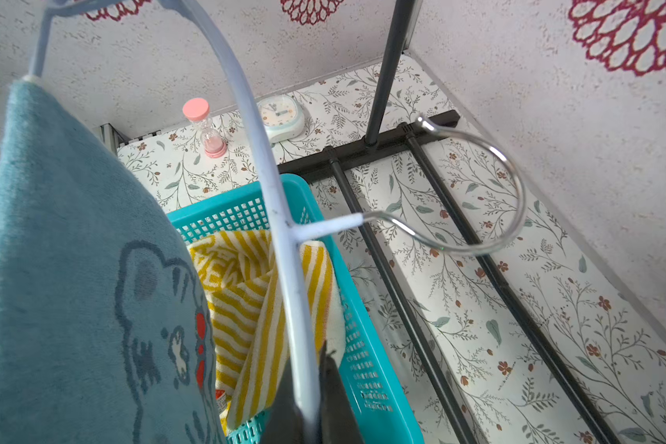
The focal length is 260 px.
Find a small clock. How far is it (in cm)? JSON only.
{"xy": [283, 116], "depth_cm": 53.7}
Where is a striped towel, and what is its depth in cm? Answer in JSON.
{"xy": [233, 257], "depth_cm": 40.2}
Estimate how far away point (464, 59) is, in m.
0.560
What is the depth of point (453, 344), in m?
0.383
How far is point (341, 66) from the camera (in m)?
0.689
